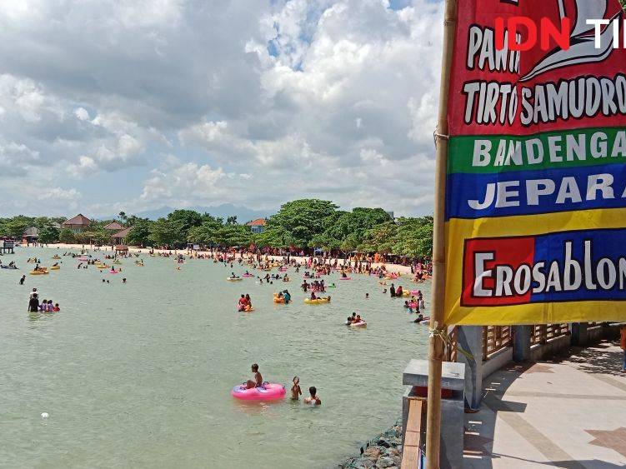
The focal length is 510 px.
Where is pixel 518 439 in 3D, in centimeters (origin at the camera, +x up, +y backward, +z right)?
(-355, -889, 354)

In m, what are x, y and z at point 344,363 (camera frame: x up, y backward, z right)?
(-5.51, -21.79, 1.35)

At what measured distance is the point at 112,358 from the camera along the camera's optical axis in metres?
22.5

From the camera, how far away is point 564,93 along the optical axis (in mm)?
4539

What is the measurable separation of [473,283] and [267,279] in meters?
52.5

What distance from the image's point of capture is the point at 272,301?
42.8 m

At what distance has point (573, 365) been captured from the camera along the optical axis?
14.3 metres

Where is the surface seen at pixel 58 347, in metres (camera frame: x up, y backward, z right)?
(-5.52, -24.58, -12.36)

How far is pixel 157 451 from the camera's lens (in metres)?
12.8

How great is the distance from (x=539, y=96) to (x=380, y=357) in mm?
19652

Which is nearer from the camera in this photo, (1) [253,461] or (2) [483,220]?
(2) [483,220]

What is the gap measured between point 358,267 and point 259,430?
193 feet

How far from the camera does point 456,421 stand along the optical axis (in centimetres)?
692

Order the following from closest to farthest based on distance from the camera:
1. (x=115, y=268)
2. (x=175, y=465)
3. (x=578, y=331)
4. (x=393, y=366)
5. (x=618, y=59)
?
(x=618, y=59) → (x=175, y=465) → (x=578, y=331) → (x=393, y=366) → (x=115, y=268)

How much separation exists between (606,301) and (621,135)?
1.42 m

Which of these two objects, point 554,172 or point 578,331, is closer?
point 554,172

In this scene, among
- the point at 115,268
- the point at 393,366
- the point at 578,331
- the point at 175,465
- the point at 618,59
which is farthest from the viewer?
the point at 115,268

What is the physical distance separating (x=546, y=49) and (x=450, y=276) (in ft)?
7.11

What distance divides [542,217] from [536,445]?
233 inches

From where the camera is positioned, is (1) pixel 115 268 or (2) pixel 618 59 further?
(1) pixel 115 268

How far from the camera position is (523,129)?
14.9ft

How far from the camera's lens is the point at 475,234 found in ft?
14.8

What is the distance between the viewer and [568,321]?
4464 mm
